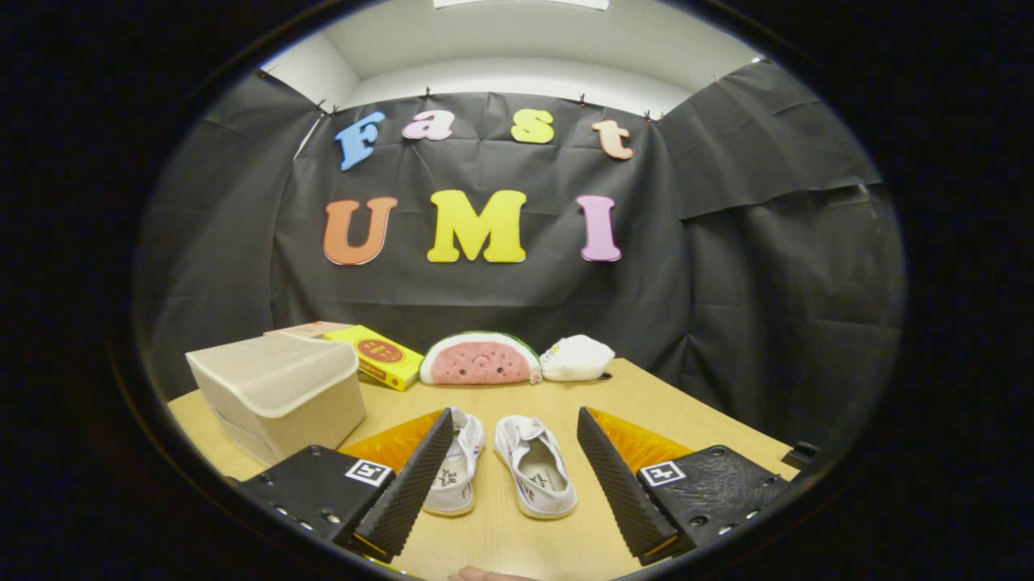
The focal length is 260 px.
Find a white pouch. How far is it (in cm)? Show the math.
Position in the image: (577, 358)
Opposite edges: (539, 359), (615, 356)
Apparent span = √((615 - 539)² + (359 - 356)²) = 76 px
Physical span ≈ 19.5 cm
Distance from the camera = focal length · physical span / apparent span = 260 · 19.5 / 76 = 66.7 cm
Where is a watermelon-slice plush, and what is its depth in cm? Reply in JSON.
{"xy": [480, 361], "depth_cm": 58.0}
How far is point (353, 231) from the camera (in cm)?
84.8
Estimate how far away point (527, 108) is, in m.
0.933
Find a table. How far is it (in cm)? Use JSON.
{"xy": [694, 419], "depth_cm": 36.5}
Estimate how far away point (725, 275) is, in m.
0.744
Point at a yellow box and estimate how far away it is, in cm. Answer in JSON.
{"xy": [377, 355], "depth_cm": 55.3}
